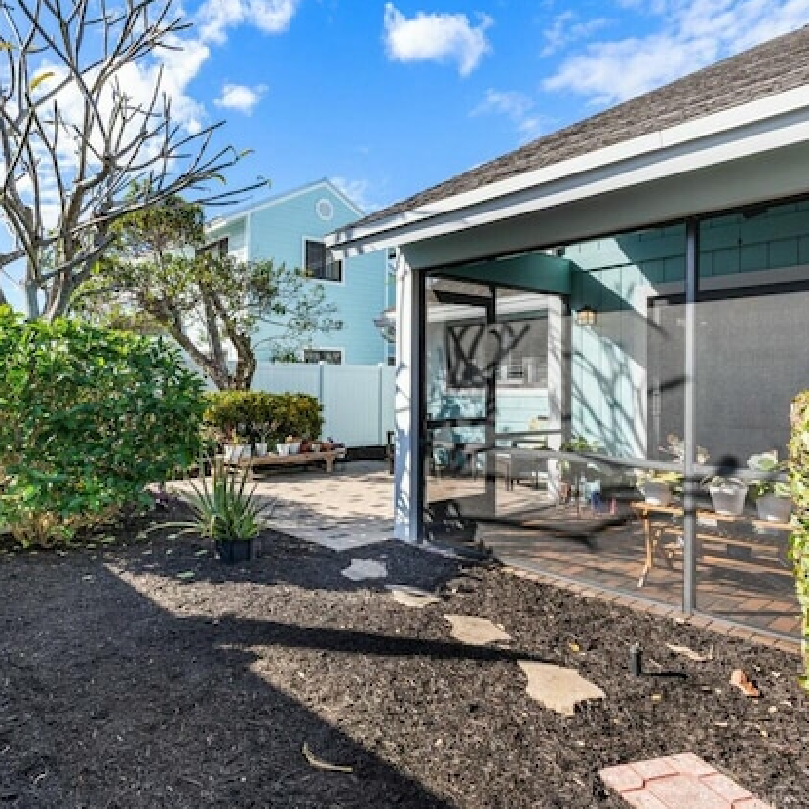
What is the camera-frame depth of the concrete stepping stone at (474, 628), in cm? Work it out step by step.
Edge pixels: (450, 629), (511, 637)
True size parallel to the image plane ≈ 36.0 cm
Size in the image = √((511 - 450)² + (637 - 629)²) = 62 px
Focal length ≈ 610 px
Depth = focal length · true size / size in the image = 610 · 36.0 / 62 = 354.2 cm
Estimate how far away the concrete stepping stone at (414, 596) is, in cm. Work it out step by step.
Edge pixels: (387, 588), (440, 601)
True size parallel to the image plane ≈ 36.9 cm
Size in the image = √((440 - 387)² + (601 - 588)²) = 55 px
Depth = focal length · true size / size in the image = 610 · 36.9 / 55 = 409.3 cm
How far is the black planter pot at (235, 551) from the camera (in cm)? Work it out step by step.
Edge pixels: (215, 551), (255, 550)
True size parallel to the image plane ≈ 31.4 cm
Size in the image = √((255 - 215)² + (551 - 550)²) = 40 px
Depth = focal length · true size / size in the image = 610 · 31.4 / 40 = 478.9 cm
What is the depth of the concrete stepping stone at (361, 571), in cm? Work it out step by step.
Edge pixels: (341, 572), (387, 572)
True size parallel to the image plane ≈ 36.0 cm
Size in the image = 387 - 341 = 46 px
Depth = focal length · true size / size in the image = 610 · 36.0 / 46 = 477.4 cm
